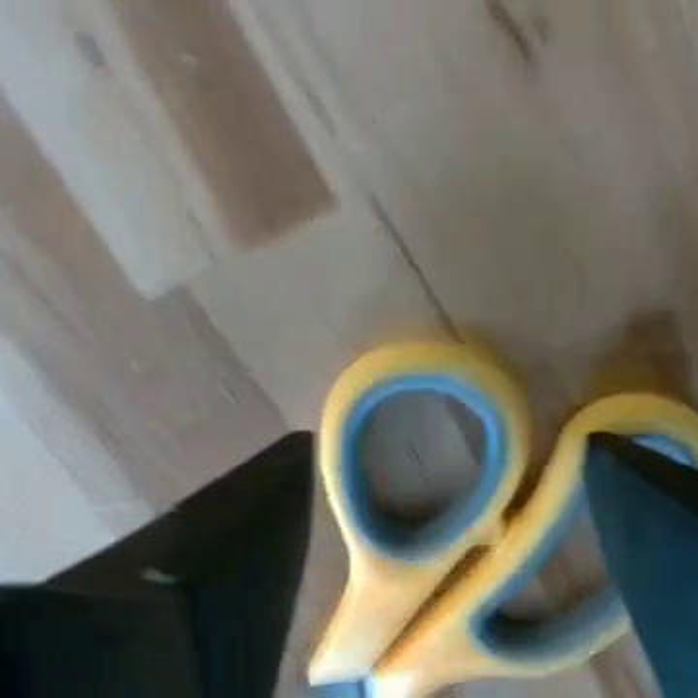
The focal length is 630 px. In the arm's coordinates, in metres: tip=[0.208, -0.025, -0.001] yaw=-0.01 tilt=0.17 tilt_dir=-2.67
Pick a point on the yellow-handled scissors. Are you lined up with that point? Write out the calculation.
Yellow-handled scissors: at (450, 483)
Spot straight below the gripper: (470, 430)
Gap right in the picture ≈ -0.004 m
Gap up in the picture ≈ -0.012 m
Picture right, in the arm's axes = (cos(yaw), sin(yaw)) = (cos(-0.01), sin(-0.01)) = (1.000, -0.010)
Picture up, in the arm's axes = (-sin(yaw), cos(yaw)) = (0.010, 1.000)
Move = gap right × picture right + gap up × picture up = -0.004 × (1.000, -0.010) + (-0.012) × (0.010, 1.000) = (-0.004, -0.012) m
Goal = tip + move = (0.208, -0.025) + (-0.004, -0.012) = (0.204, -0.037) m
Length of the move = √((-0.004)² + (-0.012)²) = 0.013 m
Lined up (within 0.02 m)? 0.013 < 0.02, so yes
